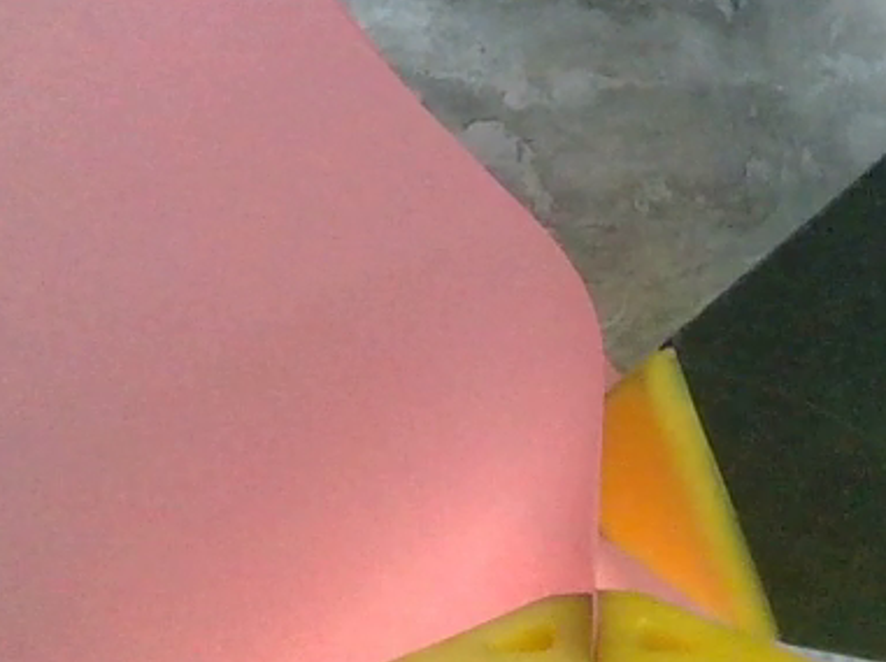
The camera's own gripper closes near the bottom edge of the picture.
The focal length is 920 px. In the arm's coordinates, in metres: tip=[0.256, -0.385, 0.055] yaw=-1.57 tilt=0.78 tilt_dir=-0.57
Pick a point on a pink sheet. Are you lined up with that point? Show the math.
Pink sheet: pixel (210, 379)
Going straight down, the gripper lands at: (467, 601)
Gap right in the image ~ -0.034 m
Gap up in the image ~ 0.029 m
Image right, in the arm's axes = (cos(yaw), sin(yaw)) = (cos(-1.57), sin(-1.57)) = (0.001, -1.000)
Image up, in the arm's axes = (-sin(yaw), cos(yaw)) = (1.000, 0.001)
Move = gap right * image right + gap up * image up = -0.034 * (0.001, -1.000) + 0.029 * (1.000, 0.001) = (0.029, 0.034) m
New position = tip + move = (0.256, -0.385) + (0.029, 0.034) = (0.285, -0.351) m
Distance to move = sqrt(0.029**2 + 0.034**2) = 0.045 m
Lined up (within 0.02 m)? 0.045 >= 0.02, so no
